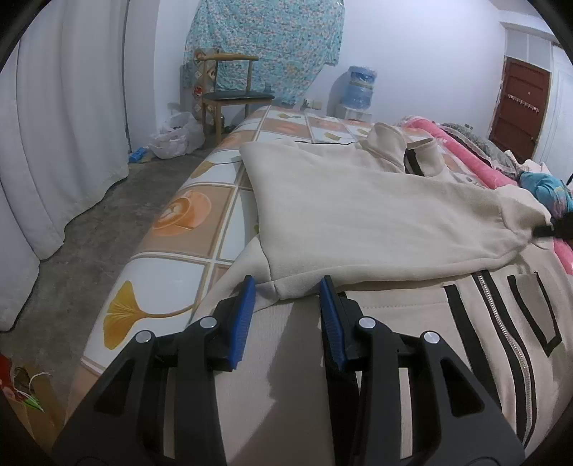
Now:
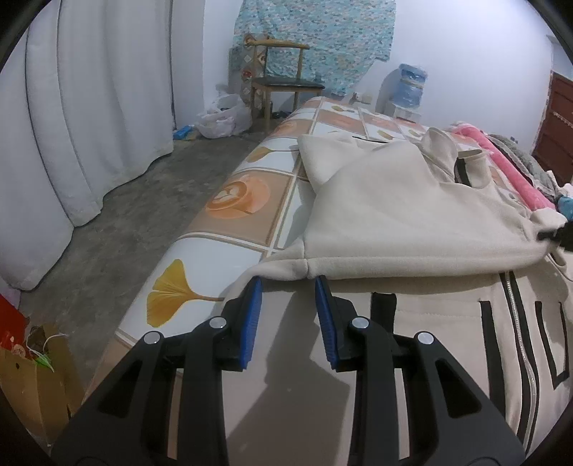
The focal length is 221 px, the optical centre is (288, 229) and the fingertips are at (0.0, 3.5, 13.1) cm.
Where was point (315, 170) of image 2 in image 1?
[257, 179]
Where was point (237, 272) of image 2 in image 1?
[182, 287]
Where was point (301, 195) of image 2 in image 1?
[243, 205]
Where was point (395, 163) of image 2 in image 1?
[339, 163]
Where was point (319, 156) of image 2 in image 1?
[260, 164]
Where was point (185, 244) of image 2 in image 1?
[134, 266]
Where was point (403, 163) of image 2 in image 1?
[348, 161]
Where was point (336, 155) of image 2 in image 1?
[277, 161]
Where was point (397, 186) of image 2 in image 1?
[344, 186]
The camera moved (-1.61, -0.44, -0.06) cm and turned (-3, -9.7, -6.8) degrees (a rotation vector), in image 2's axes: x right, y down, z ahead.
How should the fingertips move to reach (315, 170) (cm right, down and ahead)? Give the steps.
In image 1: (257, 179)
Lens distortion: too large to triangulate
Depth by eye ~ 20.4 cm
Right of the camera ~ 2.5 cm
Down from the camera ~ -5.6 cm
Offset = (right, down, depth) - fingertips = (2.5, -5.6, 20.4) - (0.0, 3.5, 13.1) = (2.5, -9.1, 7.3) cm
Between the fingers? no
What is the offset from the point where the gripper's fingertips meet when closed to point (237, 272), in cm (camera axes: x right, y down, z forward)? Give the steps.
In image 1: (182, 287)
Lens distortion: too large to triangulate
Depth by eye ~ 13.6 cm
Right of the camera ~ -3.3 cm
Down from the camera ~ 2.7 cm
Offset = (right, down, depth) - fingertips = (-3.3, 2.7, 13.6) - (0.0, 3.5, 13.1) = (-3.3, -0.8, 0.5) cm
Between the fingers? maybe
